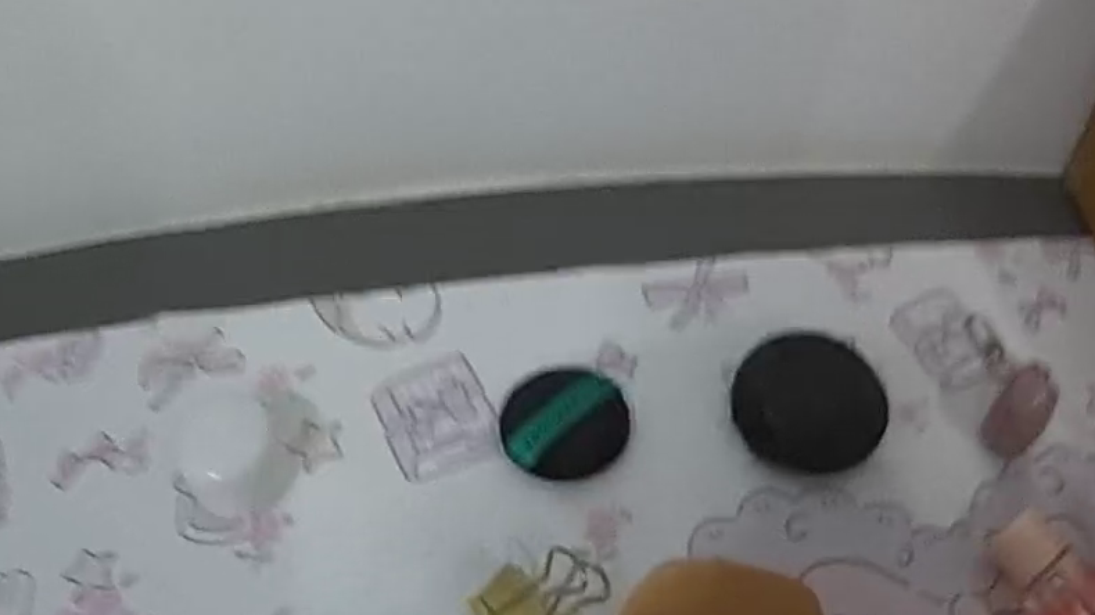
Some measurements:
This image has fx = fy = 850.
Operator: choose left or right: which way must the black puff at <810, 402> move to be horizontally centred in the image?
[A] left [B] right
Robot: A
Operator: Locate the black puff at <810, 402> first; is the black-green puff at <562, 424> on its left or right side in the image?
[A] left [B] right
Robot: A
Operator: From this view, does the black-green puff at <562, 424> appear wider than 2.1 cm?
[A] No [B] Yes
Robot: B
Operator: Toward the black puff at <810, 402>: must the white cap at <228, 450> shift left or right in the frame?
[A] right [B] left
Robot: A
